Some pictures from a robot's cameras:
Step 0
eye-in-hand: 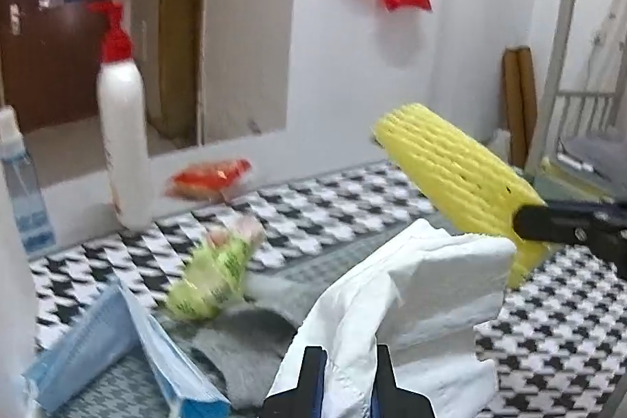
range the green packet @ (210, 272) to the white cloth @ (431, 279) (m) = 0.16
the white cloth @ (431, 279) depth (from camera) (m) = 0.13
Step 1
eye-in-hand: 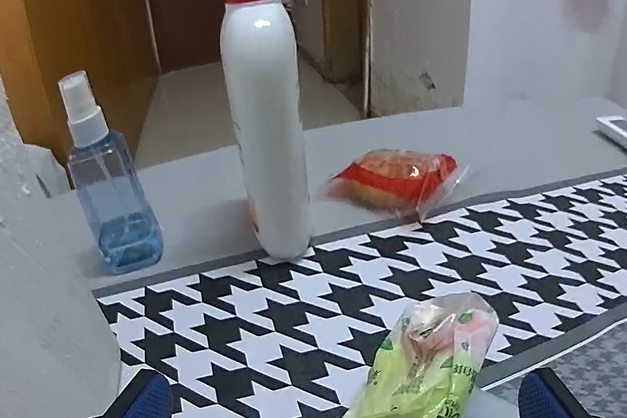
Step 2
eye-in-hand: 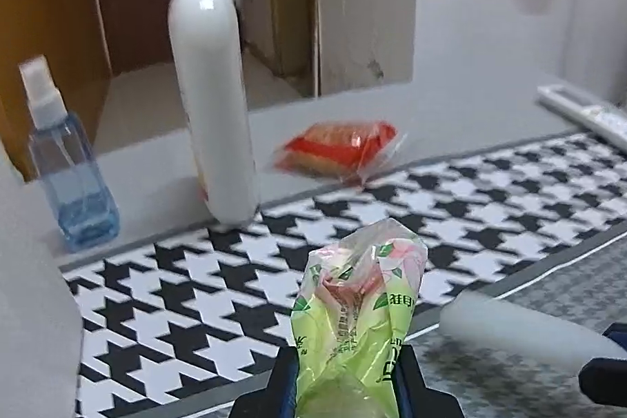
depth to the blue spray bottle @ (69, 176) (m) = 0.22
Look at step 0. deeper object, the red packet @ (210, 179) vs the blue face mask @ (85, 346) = red packet
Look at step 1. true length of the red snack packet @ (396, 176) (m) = 0.09
